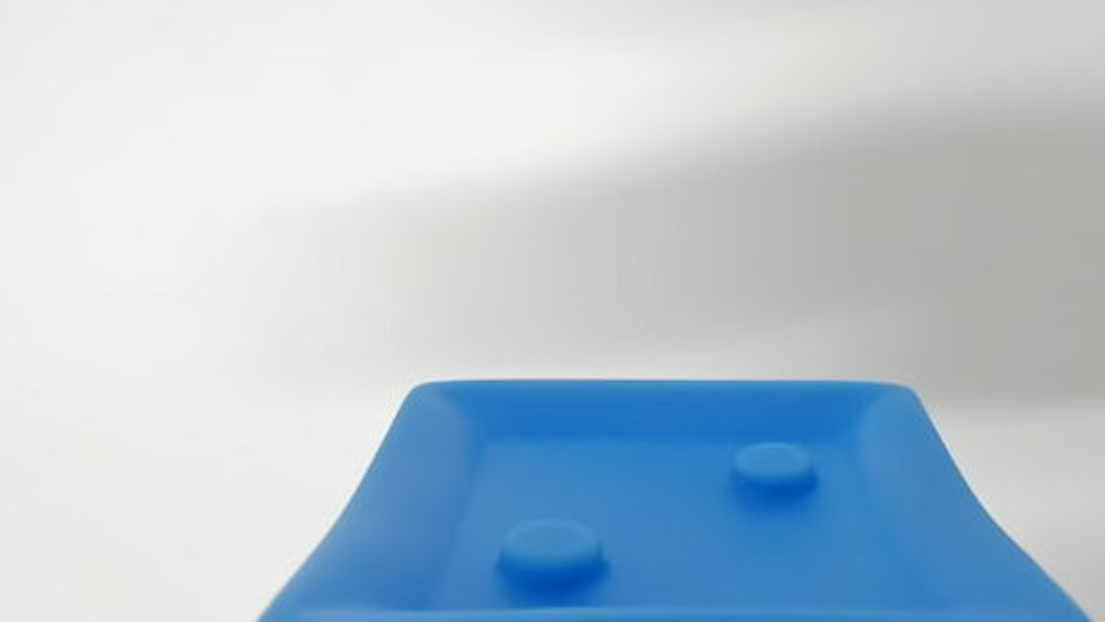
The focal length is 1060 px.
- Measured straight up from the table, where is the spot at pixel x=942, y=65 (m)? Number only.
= 0.000
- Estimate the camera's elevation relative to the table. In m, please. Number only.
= 0.223
